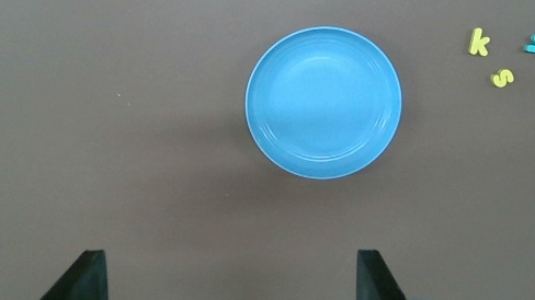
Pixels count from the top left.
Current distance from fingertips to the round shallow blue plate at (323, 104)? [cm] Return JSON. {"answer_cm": 40.6}
